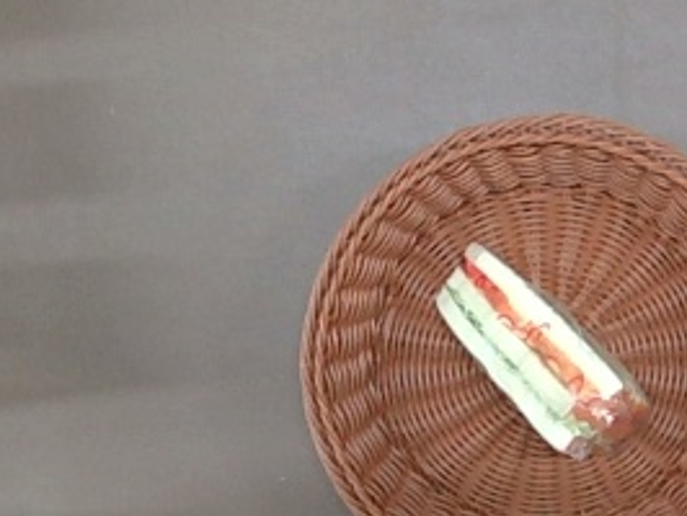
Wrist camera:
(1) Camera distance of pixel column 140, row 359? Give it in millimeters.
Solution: About 650 mm.
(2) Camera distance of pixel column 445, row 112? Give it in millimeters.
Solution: About 617 mm.
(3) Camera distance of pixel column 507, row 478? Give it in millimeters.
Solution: About 598 mm.
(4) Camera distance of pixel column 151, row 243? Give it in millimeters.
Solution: About 647 mm.
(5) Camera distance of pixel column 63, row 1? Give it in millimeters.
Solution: About 651 mm.
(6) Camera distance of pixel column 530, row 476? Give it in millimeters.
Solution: About 596 mm.
